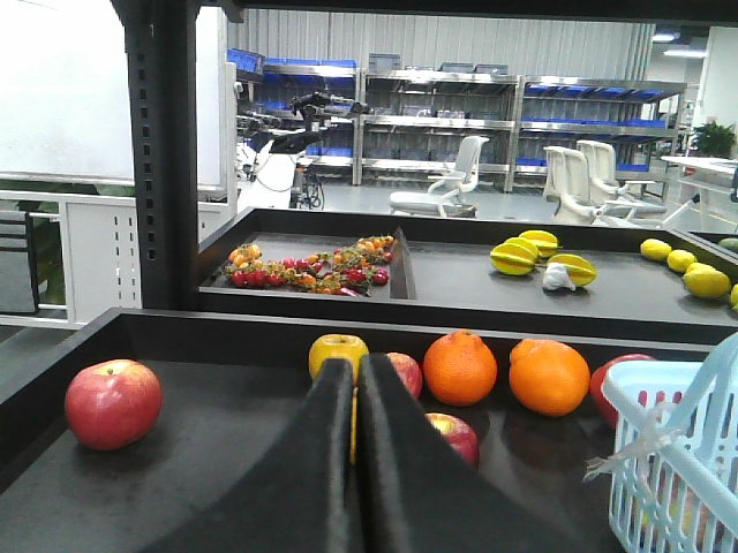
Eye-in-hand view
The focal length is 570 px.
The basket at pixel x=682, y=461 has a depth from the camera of 391 millimetres.
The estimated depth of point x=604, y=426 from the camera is 709 millimetres.
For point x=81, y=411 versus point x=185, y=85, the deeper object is point x=185, y=85.
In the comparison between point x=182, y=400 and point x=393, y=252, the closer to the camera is point x=182, y=400.
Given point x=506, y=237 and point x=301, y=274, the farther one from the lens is point x=506, y=237.
